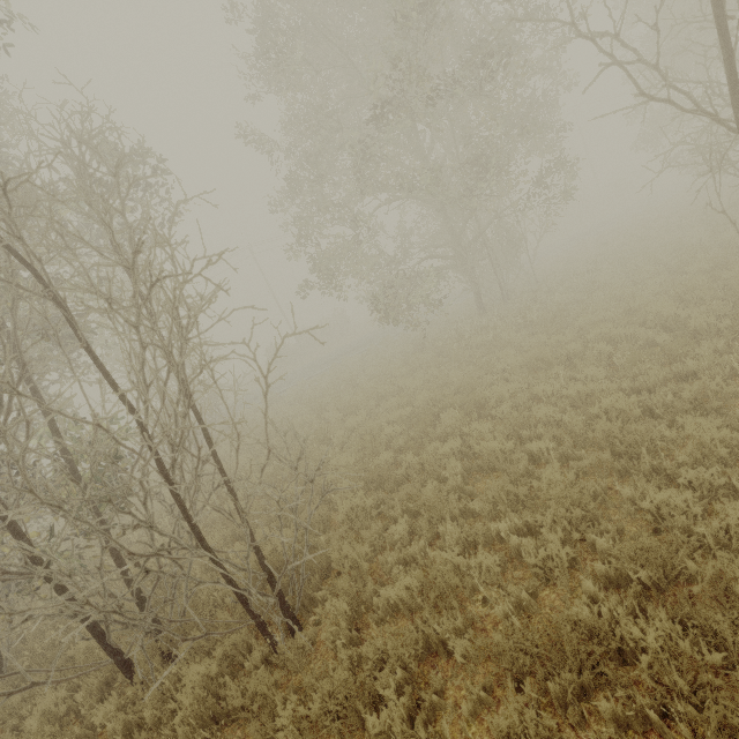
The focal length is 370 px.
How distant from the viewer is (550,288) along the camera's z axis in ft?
49.0

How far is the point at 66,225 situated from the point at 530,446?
11.8 m

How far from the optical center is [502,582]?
4055 mm

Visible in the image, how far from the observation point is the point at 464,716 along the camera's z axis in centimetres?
331

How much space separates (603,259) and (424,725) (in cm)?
1956

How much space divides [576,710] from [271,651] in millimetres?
3584

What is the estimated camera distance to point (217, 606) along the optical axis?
20.3 feet

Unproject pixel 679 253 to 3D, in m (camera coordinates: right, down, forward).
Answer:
(10.13, -3.79, 12.07)

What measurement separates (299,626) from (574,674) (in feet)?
11.4

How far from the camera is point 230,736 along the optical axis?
405cm

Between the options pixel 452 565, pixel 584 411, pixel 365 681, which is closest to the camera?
pixel 365 681

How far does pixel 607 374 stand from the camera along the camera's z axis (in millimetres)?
7316

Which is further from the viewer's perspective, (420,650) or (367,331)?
(367,331)

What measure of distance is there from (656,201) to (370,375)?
28872 mm

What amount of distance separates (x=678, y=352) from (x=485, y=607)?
5775mm

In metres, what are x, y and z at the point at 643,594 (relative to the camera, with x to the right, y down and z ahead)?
(2.61, 2.14, 3.52)

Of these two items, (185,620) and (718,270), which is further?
(718,270)

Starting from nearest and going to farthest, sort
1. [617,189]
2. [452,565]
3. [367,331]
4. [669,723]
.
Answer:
[669,723] < [452,565] < [367,331] < [617,189]

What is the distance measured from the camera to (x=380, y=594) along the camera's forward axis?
4.68 m

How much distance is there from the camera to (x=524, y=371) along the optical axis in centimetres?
901

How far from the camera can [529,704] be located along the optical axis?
9.69 feet

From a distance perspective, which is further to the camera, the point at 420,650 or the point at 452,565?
the point at 452,565

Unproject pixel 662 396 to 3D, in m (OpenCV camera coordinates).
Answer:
(4.49, 0.42, 5.67)
